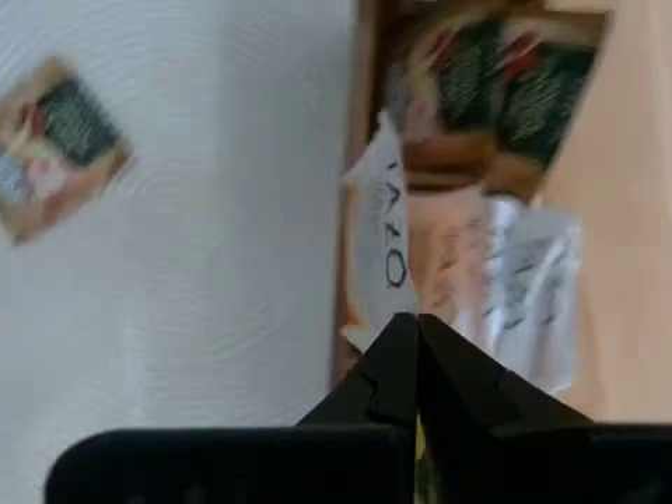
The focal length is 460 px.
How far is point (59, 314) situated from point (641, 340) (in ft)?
1.004

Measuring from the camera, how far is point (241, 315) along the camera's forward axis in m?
0.240

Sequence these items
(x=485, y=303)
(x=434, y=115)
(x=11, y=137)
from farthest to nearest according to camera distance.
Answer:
1. (x=11, y=137)
2. (x=434, y=115)
3. (x=485, y=303)

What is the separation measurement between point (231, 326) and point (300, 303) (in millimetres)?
38

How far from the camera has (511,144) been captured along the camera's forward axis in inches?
6.45

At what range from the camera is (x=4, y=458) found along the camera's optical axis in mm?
254

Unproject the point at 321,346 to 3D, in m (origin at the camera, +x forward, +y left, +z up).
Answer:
(0.237, 0.007, -0.049)

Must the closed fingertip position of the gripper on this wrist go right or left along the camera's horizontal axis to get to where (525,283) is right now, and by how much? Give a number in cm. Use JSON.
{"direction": "right", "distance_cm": 4.5}

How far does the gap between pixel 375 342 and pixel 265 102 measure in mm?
181

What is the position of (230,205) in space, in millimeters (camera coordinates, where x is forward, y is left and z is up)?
(238, 54, 24)

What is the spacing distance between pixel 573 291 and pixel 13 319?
27.2 centimetres

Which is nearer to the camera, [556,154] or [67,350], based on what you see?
[556,154]

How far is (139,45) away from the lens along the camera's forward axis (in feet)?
0.790

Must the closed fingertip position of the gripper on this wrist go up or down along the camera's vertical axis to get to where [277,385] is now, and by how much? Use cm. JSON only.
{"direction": "down", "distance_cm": 5.1}

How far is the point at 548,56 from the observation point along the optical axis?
0.156 meters

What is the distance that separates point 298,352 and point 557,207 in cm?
15.4

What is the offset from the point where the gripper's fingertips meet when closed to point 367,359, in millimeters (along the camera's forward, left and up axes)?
(-30, 15, 1)

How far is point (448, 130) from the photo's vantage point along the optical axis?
0.177m

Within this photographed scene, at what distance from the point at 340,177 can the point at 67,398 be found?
18.6 cm

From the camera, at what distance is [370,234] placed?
0.449 ft

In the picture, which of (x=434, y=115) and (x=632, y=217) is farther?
(x=632, y=217)

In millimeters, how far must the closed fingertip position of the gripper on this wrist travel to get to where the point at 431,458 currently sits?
31

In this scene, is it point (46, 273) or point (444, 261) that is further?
point (46, 273)

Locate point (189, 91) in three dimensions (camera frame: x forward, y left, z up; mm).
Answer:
(238, 74, 82)

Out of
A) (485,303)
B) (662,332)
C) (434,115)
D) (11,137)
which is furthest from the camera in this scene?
(11,137)

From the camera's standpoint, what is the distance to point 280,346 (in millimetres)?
239

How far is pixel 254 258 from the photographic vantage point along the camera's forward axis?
23.8cm
